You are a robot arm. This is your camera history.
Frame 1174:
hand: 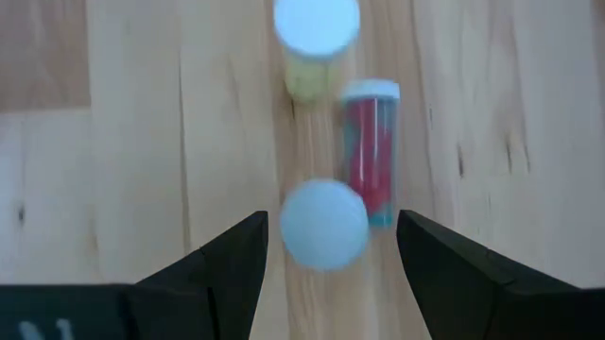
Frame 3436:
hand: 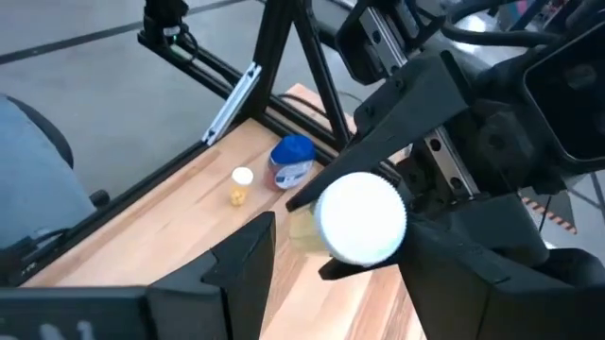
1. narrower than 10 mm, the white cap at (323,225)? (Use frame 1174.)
no
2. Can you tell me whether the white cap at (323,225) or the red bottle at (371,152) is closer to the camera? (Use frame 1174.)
the white cap
